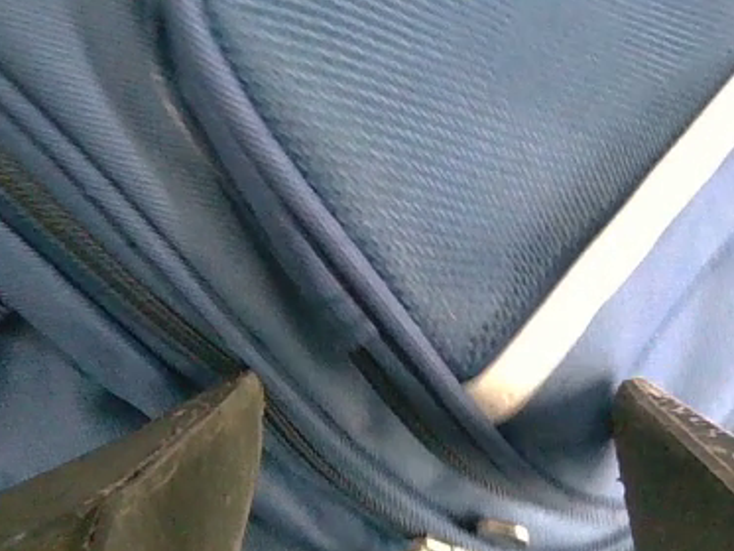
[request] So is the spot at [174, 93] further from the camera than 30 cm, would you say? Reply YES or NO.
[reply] NO
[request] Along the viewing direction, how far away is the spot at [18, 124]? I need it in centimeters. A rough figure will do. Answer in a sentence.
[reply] I'd say 12 cm.
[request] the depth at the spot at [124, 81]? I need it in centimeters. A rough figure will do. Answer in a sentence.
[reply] The depth is 12 cm.
